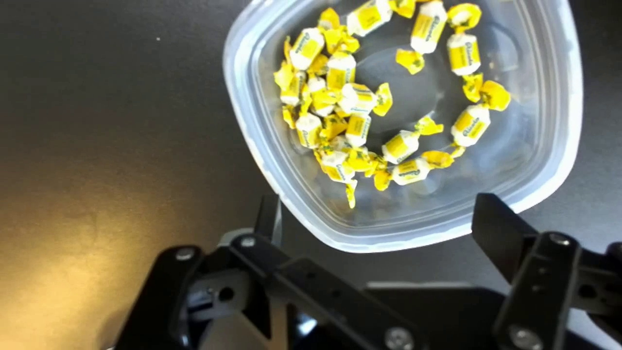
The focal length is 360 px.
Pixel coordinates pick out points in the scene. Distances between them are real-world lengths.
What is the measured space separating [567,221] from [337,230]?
0.183 metres

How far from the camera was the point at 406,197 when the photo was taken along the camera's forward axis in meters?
0.251

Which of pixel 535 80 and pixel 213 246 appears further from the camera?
pixel 213 246

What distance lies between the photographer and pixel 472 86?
0.727 ft

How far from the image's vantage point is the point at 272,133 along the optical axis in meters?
0.212

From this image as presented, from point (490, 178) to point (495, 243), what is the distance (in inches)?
4.47

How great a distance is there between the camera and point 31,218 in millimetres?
327

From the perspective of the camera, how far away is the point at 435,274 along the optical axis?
1.027 ft

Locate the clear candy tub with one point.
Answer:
[527,141]

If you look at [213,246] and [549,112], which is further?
[213,246]

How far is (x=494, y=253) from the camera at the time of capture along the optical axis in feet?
0.450

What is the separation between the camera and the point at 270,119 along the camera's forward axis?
0.213 metres

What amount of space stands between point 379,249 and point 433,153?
0.077m

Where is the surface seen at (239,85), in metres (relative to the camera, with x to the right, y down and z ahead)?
(-0.040, -0.049, 0.191)

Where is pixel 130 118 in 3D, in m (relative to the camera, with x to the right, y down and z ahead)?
(-0.137, -0.043, 0.268)

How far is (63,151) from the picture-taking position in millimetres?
289

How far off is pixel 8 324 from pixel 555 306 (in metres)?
0.541

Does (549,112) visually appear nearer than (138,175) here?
Yes
